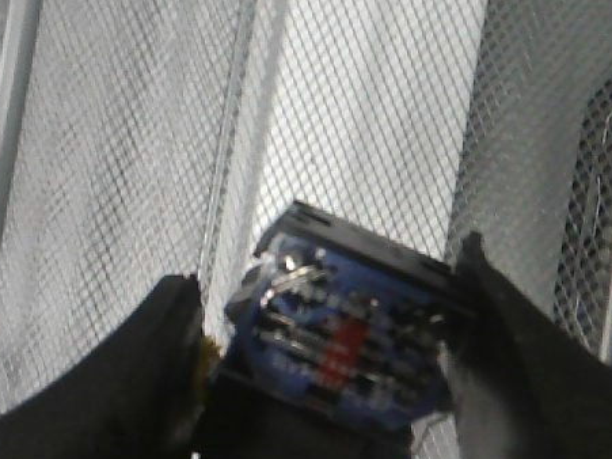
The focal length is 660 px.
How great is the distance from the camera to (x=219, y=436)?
11.0 cm

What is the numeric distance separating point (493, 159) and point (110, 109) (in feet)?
0.563

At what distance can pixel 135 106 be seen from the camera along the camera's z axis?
0.983 ft

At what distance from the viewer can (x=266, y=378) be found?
0.108 meters

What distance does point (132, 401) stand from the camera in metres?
0.084

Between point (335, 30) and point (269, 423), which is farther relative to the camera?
point (335, 30)

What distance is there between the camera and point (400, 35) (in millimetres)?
286

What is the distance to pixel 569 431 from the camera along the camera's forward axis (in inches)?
2.85

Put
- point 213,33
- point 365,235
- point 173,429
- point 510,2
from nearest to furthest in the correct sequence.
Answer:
point 173,429 < point 365,235 < point 510,2 < point 213,33

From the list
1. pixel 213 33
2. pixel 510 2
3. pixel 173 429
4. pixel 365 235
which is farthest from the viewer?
pixel 213 33

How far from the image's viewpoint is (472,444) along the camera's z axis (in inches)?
4.14

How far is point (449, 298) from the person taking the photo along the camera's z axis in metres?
0.108

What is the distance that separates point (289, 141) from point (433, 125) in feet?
0.212

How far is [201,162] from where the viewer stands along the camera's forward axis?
0.998ft

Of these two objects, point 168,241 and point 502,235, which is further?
point 168,241

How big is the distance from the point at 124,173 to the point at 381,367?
0.737 ft

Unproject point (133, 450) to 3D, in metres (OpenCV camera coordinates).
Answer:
(-0.021, 0.027, 0.086)

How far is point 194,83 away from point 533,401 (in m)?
0.247

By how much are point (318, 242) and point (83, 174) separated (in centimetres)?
22.6

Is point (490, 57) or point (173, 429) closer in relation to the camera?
point (173, 429)

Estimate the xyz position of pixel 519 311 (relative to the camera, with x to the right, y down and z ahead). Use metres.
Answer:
(0.031, 0.012, 0.099)

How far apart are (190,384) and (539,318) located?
0.181ft

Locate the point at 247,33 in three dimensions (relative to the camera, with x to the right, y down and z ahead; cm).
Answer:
(-2.7, -8.9, 29.6)
